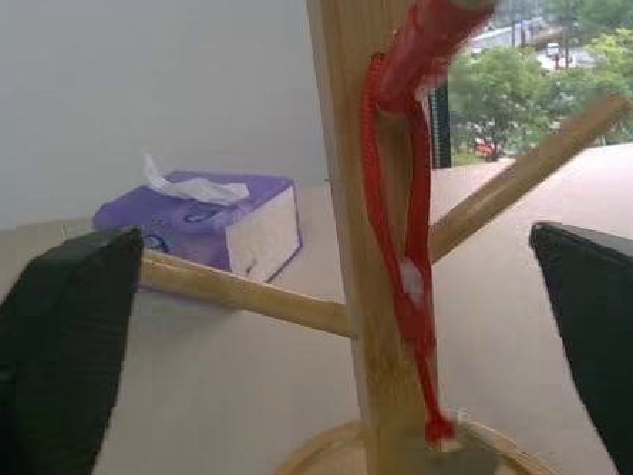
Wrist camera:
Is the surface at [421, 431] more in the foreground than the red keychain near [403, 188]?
no
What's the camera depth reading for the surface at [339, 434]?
I'd estimate 24.9 cm.
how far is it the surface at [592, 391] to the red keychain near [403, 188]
About 6.0 cm apart.
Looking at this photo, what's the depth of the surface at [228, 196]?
About 38.6 cm from the camera.
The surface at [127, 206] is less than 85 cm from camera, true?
yes
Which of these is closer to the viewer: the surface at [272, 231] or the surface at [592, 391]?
That would be the surface at [592, 391].
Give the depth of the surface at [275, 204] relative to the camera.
The depth is 40.7 cm.
